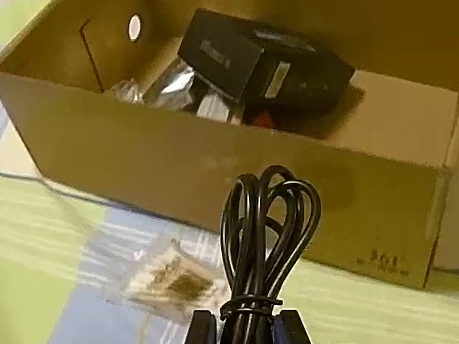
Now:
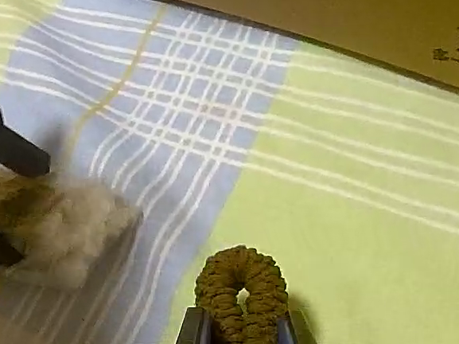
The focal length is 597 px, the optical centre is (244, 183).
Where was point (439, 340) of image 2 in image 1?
out of view
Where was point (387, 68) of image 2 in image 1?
[328, 265]
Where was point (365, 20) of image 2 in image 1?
[316, 243]
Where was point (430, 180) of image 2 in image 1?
[359, 331]
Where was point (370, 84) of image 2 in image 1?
[320, 277]
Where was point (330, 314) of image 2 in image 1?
out of view
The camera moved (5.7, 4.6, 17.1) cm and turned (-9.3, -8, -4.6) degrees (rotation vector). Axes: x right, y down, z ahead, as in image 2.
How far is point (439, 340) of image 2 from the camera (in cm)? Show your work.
Match in image 1: out of view, so can't triangulate
Depth by eye ≈ 18.0 cm
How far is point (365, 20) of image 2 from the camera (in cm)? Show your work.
Match in image 1: (316, 243)
Lens distortion: too large to triangulate
Depth by eye ≈ 22.2 cm
